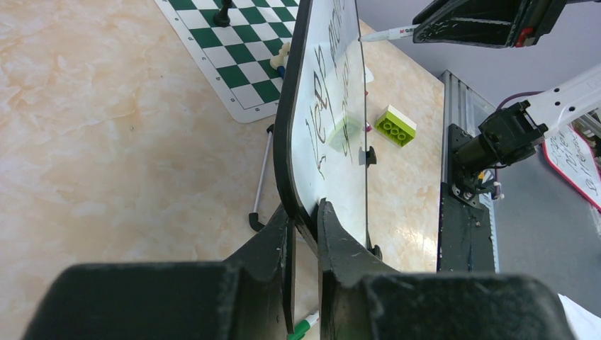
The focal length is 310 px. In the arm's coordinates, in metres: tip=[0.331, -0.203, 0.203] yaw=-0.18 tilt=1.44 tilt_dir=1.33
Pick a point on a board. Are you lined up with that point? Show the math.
Board: at (232, 49)
Where the gripper would land if lowered vertically: (222, 284)
Offset right in the image: about -0.034 m, after correcting for the viewing angle (in raw pixels, the point is right of the landing spot)
Offset up in the image: about 0.331 m
Image right, in the arm's axes = (cos(yaw), sin(yaw)) = (cos(-0.18), sin(-0.18)) = (0.984, -0.179)
Image up, in the arm's axes = (-sin(yaw), cos(yaw)) = (0.179, 0.984)
Move = offset right * image right + offset up * image up = -0.034 * (0.984, -0.179) + 0.331 * (0.179, 0.984) = (0.026, 0.332) m
New position = tip + move = (0.331, -0.203) + (0.026, 0.332) = (0.357, 0.129) m
Distance to move = sqrt(0.026^2 + 0.332^2) = 0.333 m
Lined up (within 0.02 m)? 0.333 >= 0.02, so no
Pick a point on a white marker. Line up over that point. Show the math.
White marker: at (401, 32)
Where the gripper would land if lowered vertically: (222, 284)
Offset right in the image: about 0.101 m
Offset up in the image: about 0.204 m
Image right, in the arm's axes = (cos(yaw), sin(yaw)) = (cos(-0.18), sin(-0.18)) = (0.984, -0.179)
Image up, in the arm's axes = (-sin(yaw), cos(yaw)) = (0.179, 0.984)
Move = offset right * image right + offset up * image up = 0.101 * (0.984, -0.179) + 0.204 * (0.179, 0.984) = (0.136, 0.183) m
New position = tip + move = (0.331, -0.203) + (0.136, 0.183) = (0.467, -0.020) m
Distance to move = sqrt(0.136^2 + 0.183^2) = 0.228 m
Lined up before moving (within 0.02 m)? 0.228 >= 0.02, so no
